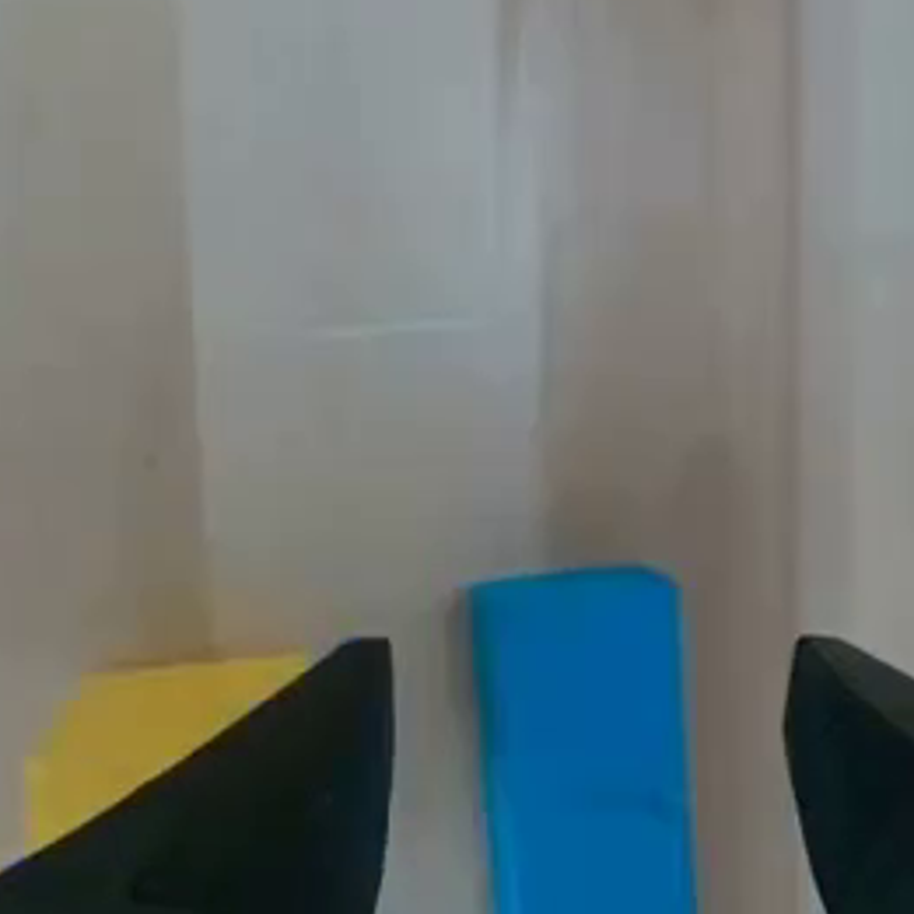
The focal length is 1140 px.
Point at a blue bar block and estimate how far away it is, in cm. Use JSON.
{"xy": [586, 824], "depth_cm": 14.0}
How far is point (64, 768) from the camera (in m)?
0.127
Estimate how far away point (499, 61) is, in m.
0.143
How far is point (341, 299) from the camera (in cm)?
14.4
